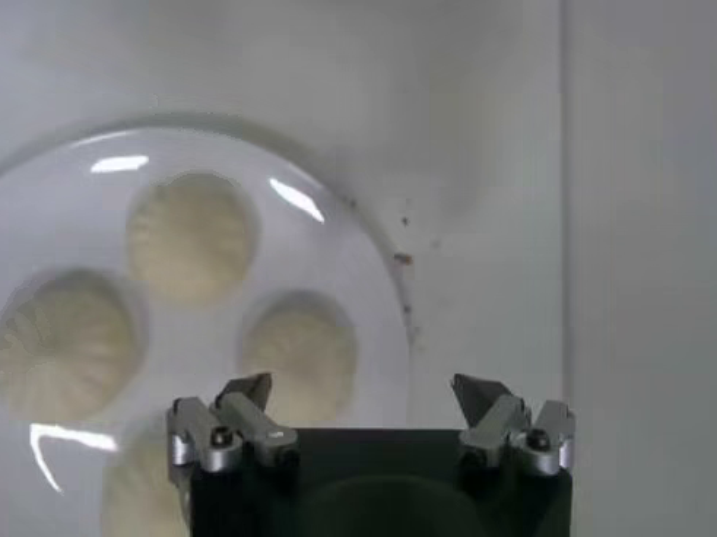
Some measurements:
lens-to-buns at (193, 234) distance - 0.306 m
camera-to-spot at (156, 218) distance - 0.299 m
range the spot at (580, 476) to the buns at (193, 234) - 0.340 m
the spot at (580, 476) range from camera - 0.373 m
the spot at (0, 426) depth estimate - 0.269 m
